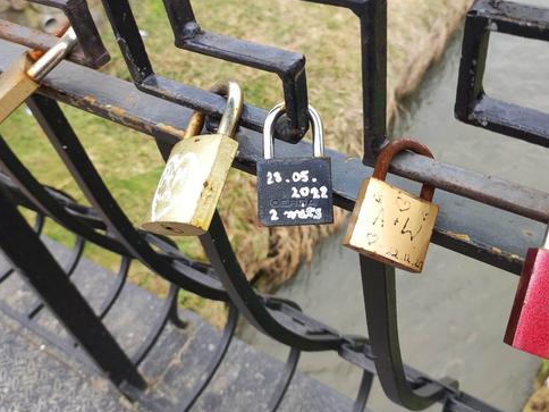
<question>I'm trying to tell which is farther from the camera, the black padlock seen at x=294, y=181 or the point at x=387, y=338.</question>
<answer>The more distant is the point at x=387, y=338.</answer>
<question>Give the depth of the gold padlock seen at x=196, y=171 relative to the camera. [inches]</question>
<answer>Depth: 14.9 inches.</answer>
<question>Tell me the depth offset from the point at x=432, y=176 to the point at x=75, y=75. [inches]</question>
<answer>About 4.6 inches further away.</answer>
<question>What's the distance to the point at x=343, y=171 from the camera position? [inches]</question>
<answer>The point at x=343, y=171 sits about 15.6 inches away.</answer>
<question>The gold padlock seen at x=196, y=171 from the black padlock seen at x=294, y=181, distance? [inches]</question>
<answer>It comes to 1.9 inches.</answer>
<question>Q: distance between the point at x=387, y=338 and the point at x=75, y=75? [inches]</question>
<answer>Around 9.6 inches, point to point.</answer>
